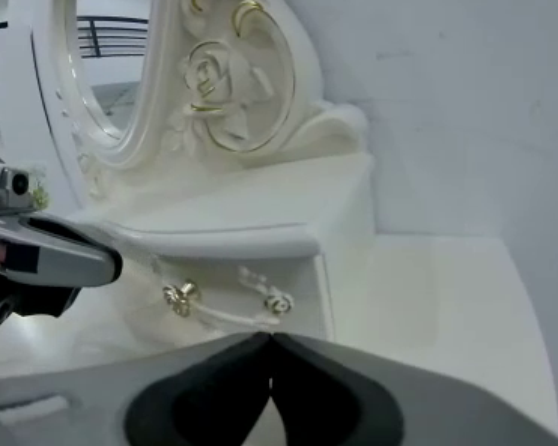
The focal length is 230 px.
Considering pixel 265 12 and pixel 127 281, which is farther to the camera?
pixel 127 281

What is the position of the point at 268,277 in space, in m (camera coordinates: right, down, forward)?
(-0.005, 0.027, 0.111)

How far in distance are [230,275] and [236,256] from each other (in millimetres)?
38

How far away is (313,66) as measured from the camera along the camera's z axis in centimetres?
17.2

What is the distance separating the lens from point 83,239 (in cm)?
14.6

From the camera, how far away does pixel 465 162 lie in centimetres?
15.5

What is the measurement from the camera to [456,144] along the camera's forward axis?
6.02 inches

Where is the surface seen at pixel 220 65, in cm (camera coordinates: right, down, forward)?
(-5.2, -14.1, 17.4)

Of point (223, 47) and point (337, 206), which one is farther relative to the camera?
point (223, 47)

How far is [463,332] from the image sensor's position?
106mm

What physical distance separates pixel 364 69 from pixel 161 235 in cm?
20.0

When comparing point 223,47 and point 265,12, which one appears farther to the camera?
point 223,47

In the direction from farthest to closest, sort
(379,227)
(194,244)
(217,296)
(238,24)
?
(379,227)
(238,24)
(217,296)
(194,244)

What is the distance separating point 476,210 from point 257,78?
22.6cm

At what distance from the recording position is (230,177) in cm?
21.7

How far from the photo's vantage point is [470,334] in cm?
10.3

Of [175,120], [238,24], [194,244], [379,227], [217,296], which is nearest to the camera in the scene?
[194,244]

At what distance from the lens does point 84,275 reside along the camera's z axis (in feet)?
0.40

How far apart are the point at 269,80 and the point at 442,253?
8.35 inches

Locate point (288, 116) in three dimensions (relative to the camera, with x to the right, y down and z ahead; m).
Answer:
(0.008, -0.090, 0.180)

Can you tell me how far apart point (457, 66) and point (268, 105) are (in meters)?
0.16

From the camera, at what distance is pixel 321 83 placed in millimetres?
185

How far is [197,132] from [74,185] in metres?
1.15
